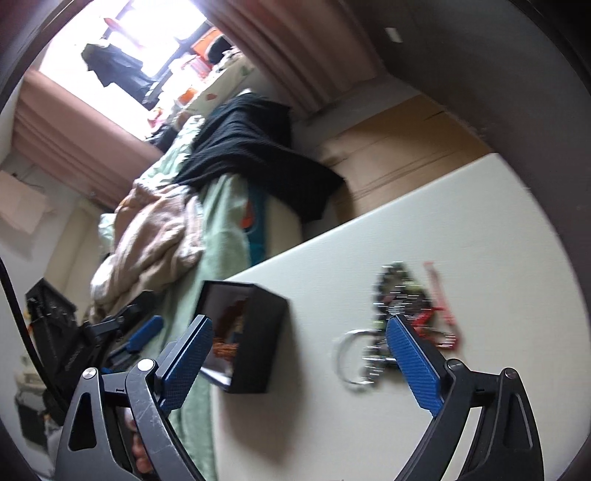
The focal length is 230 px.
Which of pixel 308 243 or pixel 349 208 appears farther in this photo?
pixel 349 208

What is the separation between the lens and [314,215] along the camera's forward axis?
2.904 ft

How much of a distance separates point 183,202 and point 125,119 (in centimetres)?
182.5

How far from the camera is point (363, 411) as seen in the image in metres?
0.16

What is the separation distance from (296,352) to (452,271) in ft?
0.57

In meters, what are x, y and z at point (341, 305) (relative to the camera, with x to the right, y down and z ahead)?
(0.042, 0.051, 0.219)

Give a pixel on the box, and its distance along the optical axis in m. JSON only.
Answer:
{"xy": [255, 337], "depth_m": 0.214}

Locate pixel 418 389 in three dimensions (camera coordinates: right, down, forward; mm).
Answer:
(47, 52, 68)

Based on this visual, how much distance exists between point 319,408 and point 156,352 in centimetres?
40.9

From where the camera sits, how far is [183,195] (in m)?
0.55

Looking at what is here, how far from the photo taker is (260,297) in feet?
0.73

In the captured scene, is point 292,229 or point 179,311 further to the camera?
point 292,229

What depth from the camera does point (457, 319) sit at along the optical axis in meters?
0.15

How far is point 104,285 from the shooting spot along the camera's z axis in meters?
0.54

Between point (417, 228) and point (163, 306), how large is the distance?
521 millimetres

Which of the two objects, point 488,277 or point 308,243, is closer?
point 488,277

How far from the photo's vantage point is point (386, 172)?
31.90 inches

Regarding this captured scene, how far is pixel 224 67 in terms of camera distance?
1.05 meters
